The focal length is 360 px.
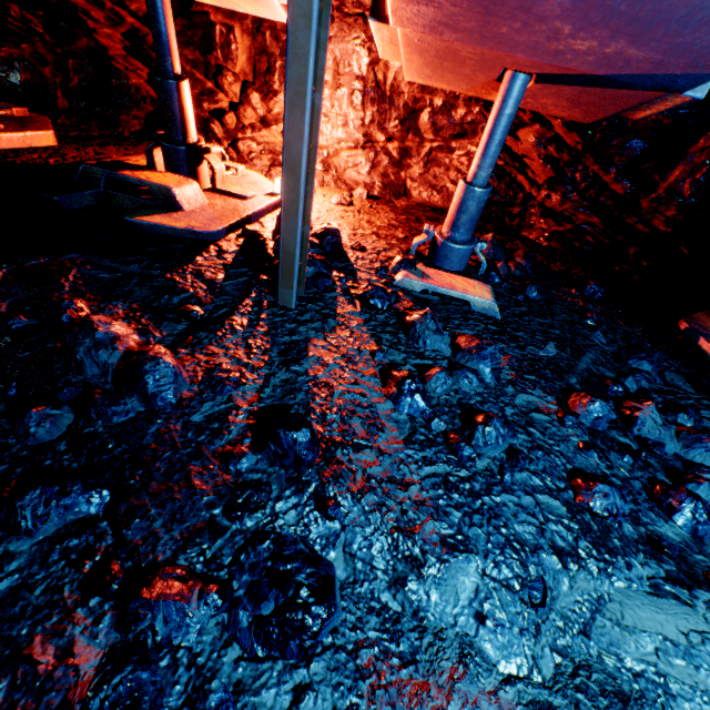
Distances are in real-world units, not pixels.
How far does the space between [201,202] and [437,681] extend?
334cm

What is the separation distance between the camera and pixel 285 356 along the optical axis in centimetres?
190

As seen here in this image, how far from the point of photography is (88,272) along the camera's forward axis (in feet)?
6.89

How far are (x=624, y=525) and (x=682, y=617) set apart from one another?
341 mm

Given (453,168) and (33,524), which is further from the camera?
(453,168)

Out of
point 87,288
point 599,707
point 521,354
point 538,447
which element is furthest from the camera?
point 521,354

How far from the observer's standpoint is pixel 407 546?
1.29 metres

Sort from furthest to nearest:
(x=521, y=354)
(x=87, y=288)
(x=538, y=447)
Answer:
1. (x=521, y=354)
2. (x=87, y=288)
3. (x=538, y=447)

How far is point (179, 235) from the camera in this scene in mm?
2619

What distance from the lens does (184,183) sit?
2.87 meters

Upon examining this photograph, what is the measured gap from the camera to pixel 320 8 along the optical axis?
4.64 ft

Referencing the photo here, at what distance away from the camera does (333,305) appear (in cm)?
236

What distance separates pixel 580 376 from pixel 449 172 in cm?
357

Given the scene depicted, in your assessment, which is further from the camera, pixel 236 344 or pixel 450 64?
pixel 450 64

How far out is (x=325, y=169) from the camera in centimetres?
486

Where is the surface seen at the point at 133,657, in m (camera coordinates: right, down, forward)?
(-0.58, 0.79, 0.93)

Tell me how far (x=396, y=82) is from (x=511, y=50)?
9.15ft

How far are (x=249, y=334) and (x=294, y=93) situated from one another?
1.15 metres

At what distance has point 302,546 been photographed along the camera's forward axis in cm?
124

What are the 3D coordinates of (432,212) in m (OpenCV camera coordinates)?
(1.05, -1.94, 4.83)

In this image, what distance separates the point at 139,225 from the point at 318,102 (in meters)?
1.64

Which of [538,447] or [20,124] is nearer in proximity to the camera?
[538,447]

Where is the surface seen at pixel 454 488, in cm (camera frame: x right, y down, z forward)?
(41, 55, 147)
